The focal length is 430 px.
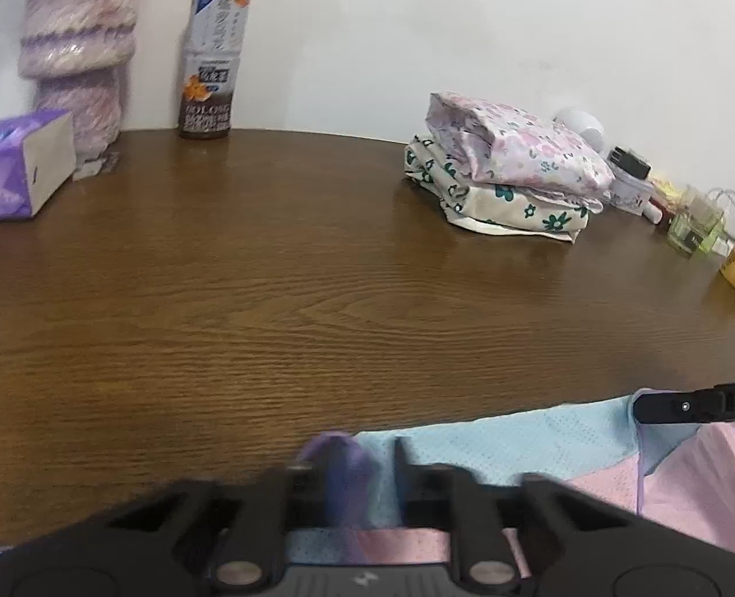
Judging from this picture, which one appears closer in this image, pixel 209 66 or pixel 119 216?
pixel 119 216

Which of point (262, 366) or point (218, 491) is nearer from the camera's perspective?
point (218, 491)

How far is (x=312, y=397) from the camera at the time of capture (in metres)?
0.20

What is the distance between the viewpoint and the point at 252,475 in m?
0.16

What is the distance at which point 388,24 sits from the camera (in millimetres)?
466

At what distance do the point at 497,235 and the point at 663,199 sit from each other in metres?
0.54

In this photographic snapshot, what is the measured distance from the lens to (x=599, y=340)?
302mm

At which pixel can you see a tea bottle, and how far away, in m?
(211, 44), 0.370 m

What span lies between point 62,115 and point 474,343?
37.8 centimetres

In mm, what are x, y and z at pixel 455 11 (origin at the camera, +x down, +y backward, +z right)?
(-385, -470, 114)

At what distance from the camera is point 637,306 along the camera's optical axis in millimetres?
373

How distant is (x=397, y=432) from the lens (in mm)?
190

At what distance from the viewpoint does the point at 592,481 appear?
0.19 metres

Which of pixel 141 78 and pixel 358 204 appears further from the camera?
pixel 141 78

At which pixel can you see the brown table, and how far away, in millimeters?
[309,286], 268 millimeters

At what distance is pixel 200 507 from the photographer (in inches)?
2.90

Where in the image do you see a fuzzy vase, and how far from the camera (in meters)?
(79, 44), 0.283 meters

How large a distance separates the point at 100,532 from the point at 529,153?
1.243 feet

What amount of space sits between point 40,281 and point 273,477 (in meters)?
0.23

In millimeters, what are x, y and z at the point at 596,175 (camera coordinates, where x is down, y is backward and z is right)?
(-128, -373, 226)
